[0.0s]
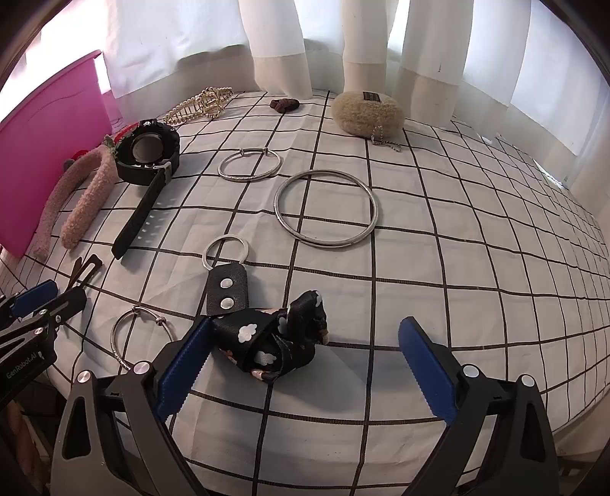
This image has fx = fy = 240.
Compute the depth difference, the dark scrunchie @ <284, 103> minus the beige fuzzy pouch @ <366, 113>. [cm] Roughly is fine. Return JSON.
{"estimate_cm": 5}

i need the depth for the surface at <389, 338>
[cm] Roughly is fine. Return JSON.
{"estimate_cm": 11}

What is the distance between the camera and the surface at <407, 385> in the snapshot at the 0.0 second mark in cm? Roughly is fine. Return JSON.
{"estimate_cm": 10}

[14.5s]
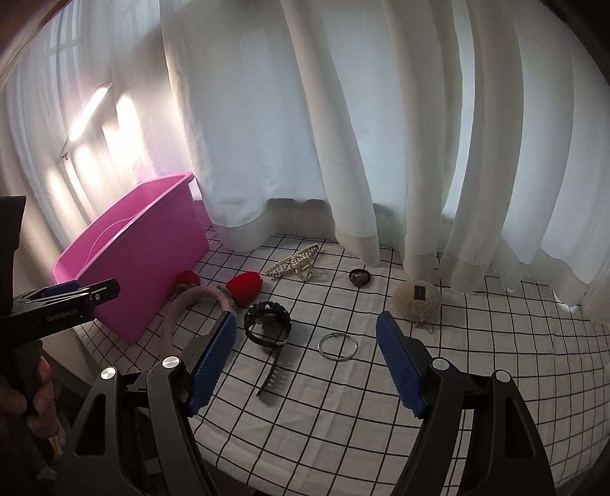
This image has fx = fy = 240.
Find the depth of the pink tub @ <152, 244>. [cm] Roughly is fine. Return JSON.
{"estimate_cm": 36}

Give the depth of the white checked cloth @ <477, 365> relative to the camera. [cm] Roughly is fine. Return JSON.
{"estimate_cm": 24}

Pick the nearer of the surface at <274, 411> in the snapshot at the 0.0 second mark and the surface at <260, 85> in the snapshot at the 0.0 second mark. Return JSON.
{"estimate": "surface at <274, 411> in the snapshot at the 0.0 second mark"}

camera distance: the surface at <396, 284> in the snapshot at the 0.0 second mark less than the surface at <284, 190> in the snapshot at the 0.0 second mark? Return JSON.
{"estimate": true}

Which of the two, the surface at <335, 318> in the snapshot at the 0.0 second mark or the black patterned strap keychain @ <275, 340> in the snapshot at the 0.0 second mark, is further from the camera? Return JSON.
{"estimate": "surface at <335, 318> in the snapshot at the 0.0 second mark"}

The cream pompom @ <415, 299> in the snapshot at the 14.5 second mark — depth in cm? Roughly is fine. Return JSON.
{"estimate_cm": 30}

